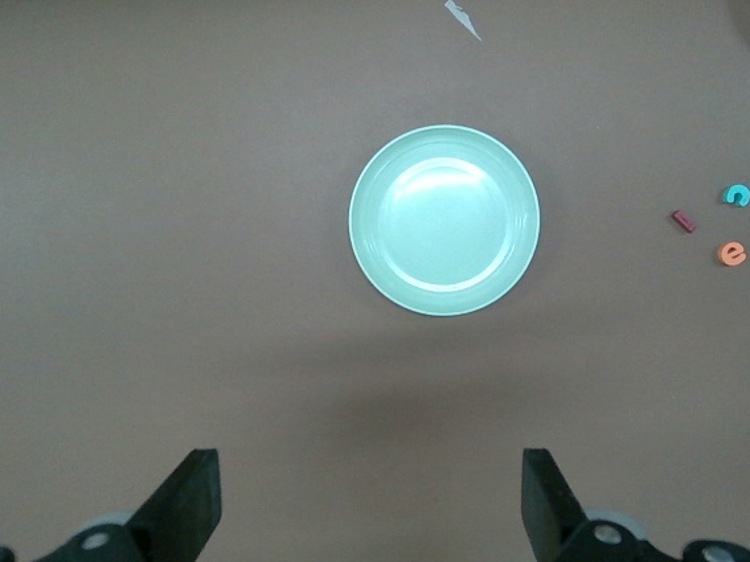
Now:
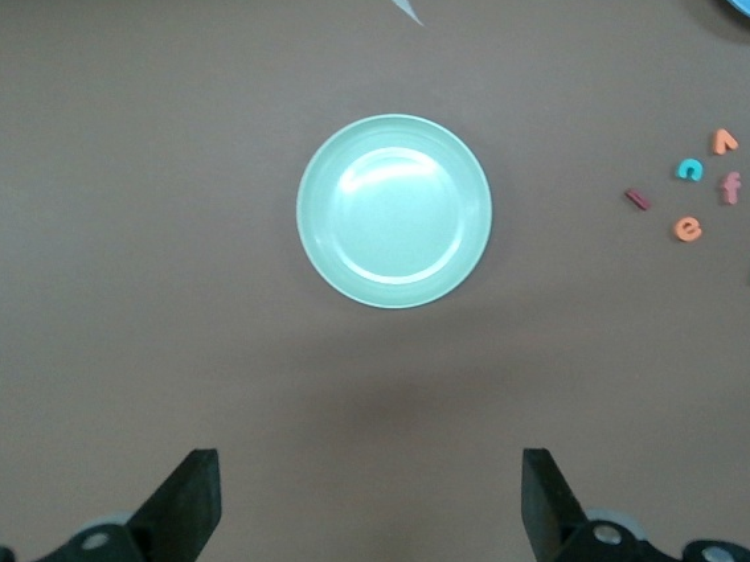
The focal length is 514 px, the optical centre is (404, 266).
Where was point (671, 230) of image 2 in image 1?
[715, 254]
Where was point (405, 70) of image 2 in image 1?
[461, 83]
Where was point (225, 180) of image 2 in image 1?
[278, 180]
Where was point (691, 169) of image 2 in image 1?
[738, 195]
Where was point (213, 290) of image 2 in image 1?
[259, 287]
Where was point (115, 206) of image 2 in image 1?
[170, 200]
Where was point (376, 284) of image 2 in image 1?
[421, 291]
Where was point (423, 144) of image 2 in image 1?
[476, 156]
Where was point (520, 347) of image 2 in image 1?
[559, 361]
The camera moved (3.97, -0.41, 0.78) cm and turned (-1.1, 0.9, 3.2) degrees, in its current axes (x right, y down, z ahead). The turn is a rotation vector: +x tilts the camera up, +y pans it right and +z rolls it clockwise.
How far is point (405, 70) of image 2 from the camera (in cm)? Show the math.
Same point in image 1: (461, 83)
Lens distortion: small
Corrected for the turn = (461, 83) rotated by (1.1, -0.9, -3.2) degrees = (443, 69)
Disparity in x = 443 - 405 = 38 px
Pixels from centre = 443 - 404 = 39 px
Depth = (focal length · move right - pixels from centre · move ahead) / disparity = (514 · 3.97 - 39 · 0.78) / 38 = (2040.58 - 30.42) / 38 = 2010.16 / 38 = 52.9 cm
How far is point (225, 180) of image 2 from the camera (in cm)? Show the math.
Same point in image 1: (278, 180)
Lens distortion: small
Corrected for the turn = (278, 180) rotated by (1.1, -0.9, -3.2) degrees = (264, 177)
Disparity in x = 264 - 225 = 39 px
Pixels from centre = 264 - 404 = -140 px
Depth = (focal length · move right - pixels from centre · move ahead) / disparity = (514 · 3.97 - (-140) · 0.78) / 39 = (2040.58 - (-109.2)) / 39 = 2149.78 / 39 = 55.1 cm
